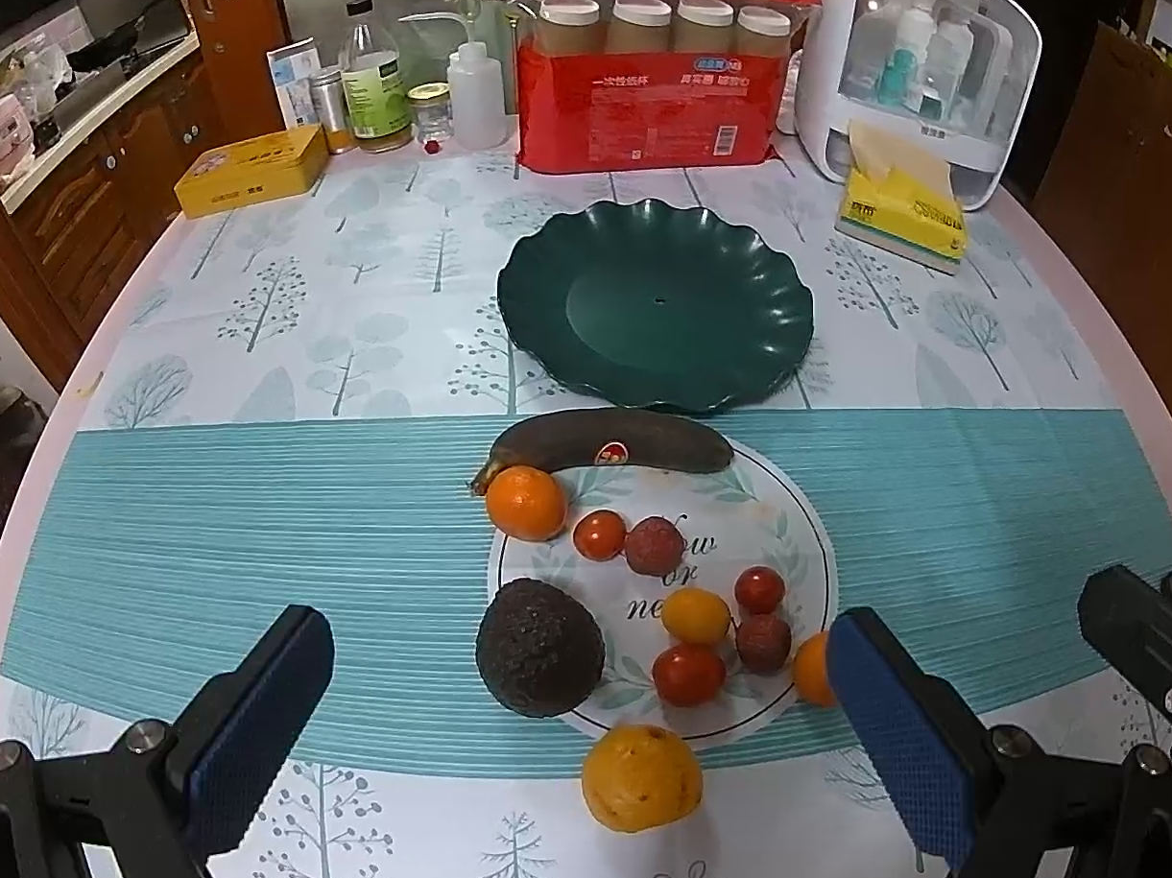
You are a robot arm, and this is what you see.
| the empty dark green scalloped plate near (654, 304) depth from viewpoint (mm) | 448 |
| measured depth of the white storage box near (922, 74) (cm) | 49.2 |
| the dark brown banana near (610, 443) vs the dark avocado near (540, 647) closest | dark avocado |
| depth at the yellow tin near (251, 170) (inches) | 21.7 |
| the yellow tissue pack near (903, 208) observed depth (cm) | 47.5 |
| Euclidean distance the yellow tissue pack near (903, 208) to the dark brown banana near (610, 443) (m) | 0.396 |
